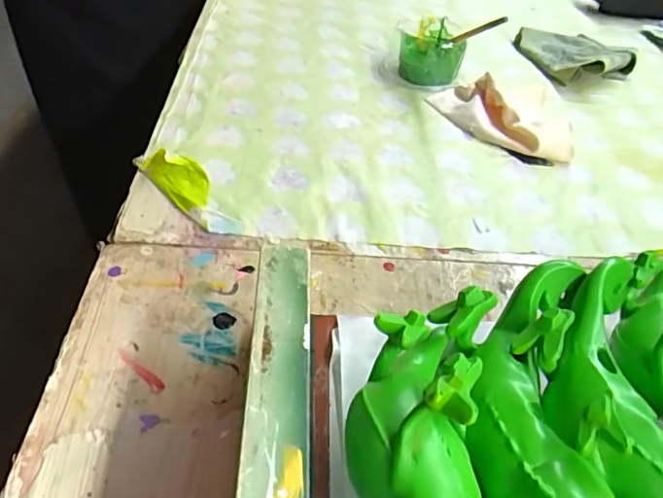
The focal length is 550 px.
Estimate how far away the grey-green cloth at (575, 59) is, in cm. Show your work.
Opposite edges: (513, 44), (636, 60)
Real size ≈ 10.7 cm
Size in pixels = √((636 − 513)² + (60 − 44)²) = 124 px
Depth = focal length × real size / size in pixels = 550 × 10.7 / 124 = 47.5 cm
